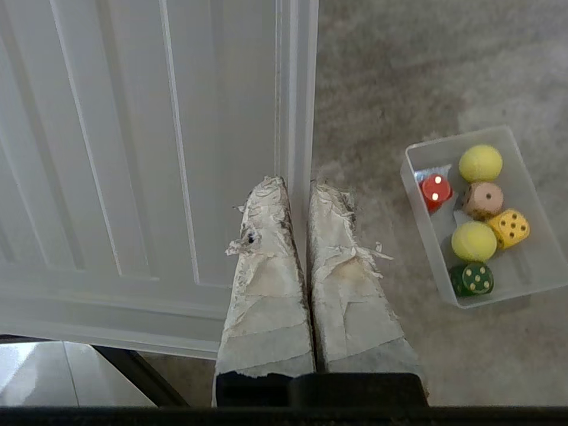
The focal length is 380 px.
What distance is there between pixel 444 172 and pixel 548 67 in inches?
11.96

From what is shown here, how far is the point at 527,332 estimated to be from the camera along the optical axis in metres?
0.63

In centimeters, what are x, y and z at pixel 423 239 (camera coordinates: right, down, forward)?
(23.3, 4.5, 65.3)

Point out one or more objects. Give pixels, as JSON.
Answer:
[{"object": "ribbed lid", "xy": [60, 148]}, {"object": "clear box", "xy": [541, 271]}]

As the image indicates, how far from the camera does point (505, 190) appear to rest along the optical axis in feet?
2.09

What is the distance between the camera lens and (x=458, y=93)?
73.9 cm

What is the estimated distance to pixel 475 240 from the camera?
0.61 metres

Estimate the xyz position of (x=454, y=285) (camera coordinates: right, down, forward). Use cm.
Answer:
(26.9, 11.5, 61.9)

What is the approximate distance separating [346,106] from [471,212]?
0.29 metres

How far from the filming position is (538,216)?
610 mm

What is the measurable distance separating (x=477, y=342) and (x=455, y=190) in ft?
0.84

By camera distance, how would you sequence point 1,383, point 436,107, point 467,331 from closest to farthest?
point 1,383 → point 467,331 → point 436,107

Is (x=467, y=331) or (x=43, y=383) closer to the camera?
(x=43, y=383)

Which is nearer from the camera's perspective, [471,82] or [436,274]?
[436,274]

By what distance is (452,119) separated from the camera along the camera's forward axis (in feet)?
2.38

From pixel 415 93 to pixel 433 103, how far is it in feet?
0.12

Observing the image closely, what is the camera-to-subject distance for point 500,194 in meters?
0.63

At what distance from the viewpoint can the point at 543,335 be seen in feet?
2.07
